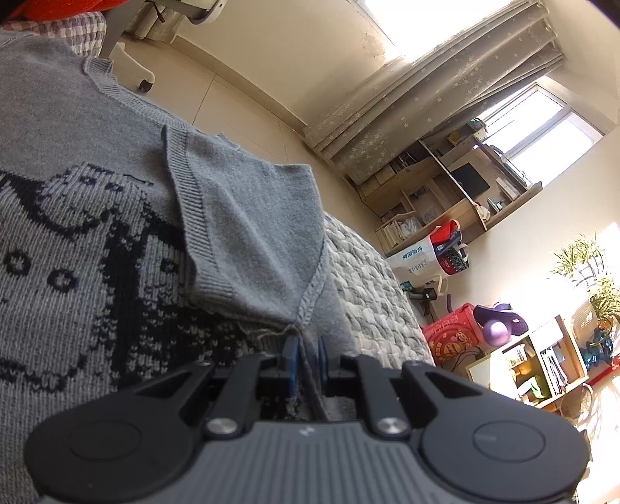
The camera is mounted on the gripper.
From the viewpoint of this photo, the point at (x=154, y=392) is 2.8 inches away.
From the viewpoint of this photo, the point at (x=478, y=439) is 1.9 inches away.
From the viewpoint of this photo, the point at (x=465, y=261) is 64.0 inches away.
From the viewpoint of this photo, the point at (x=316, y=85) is 70.4 inches away.
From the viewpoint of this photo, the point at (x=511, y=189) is 65.4 inches away.
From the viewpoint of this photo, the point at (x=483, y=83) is 63.2 inches away.
